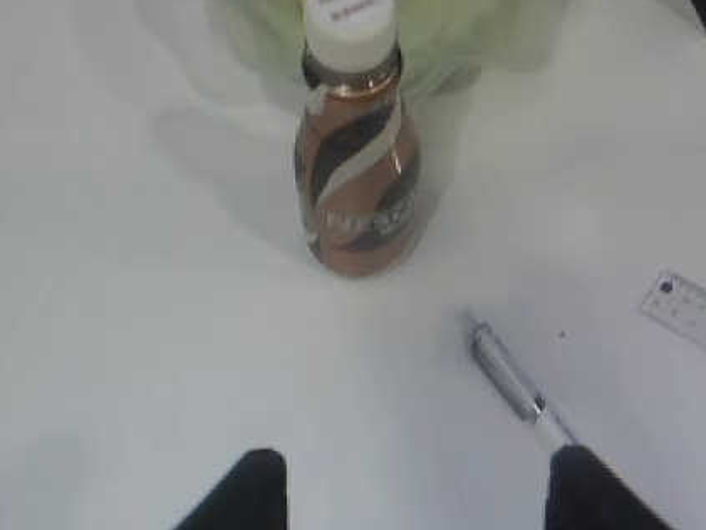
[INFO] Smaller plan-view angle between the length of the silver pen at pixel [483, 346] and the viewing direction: 30 deg
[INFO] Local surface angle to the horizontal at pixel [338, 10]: 11 deg
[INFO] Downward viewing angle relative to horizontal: 64 deg
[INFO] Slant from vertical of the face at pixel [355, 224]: 4 deg
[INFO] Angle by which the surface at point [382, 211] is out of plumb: 5 deg
